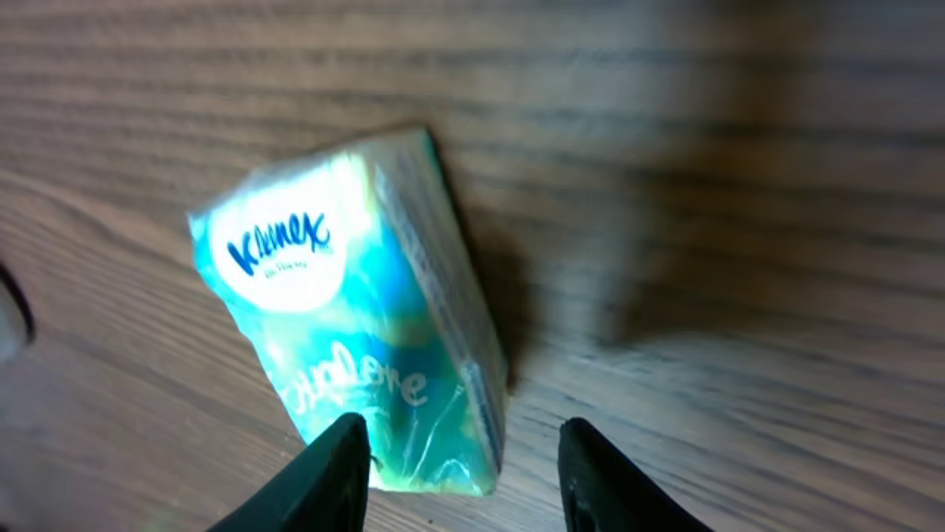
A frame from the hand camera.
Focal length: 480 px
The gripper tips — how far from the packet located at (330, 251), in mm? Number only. 45
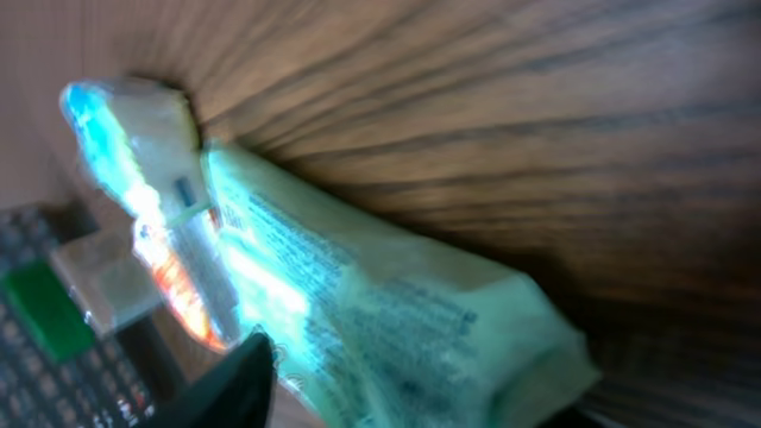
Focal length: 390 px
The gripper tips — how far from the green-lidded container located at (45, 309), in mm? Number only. 239
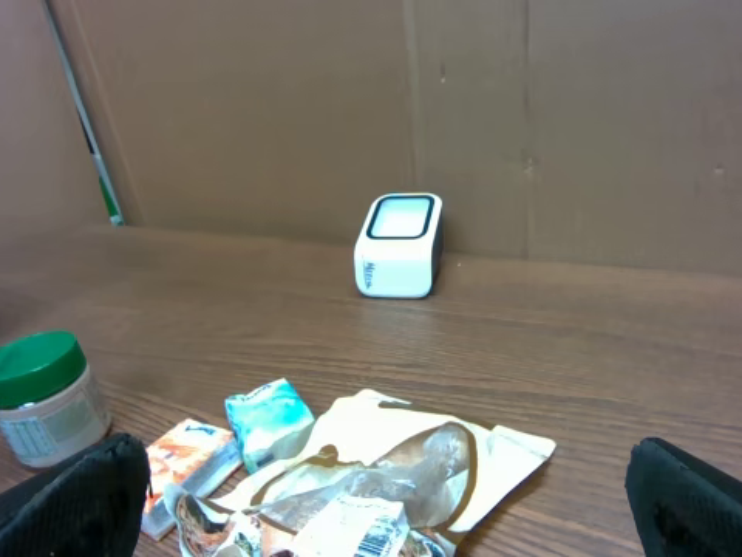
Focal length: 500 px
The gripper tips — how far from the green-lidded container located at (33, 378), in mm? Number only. 356
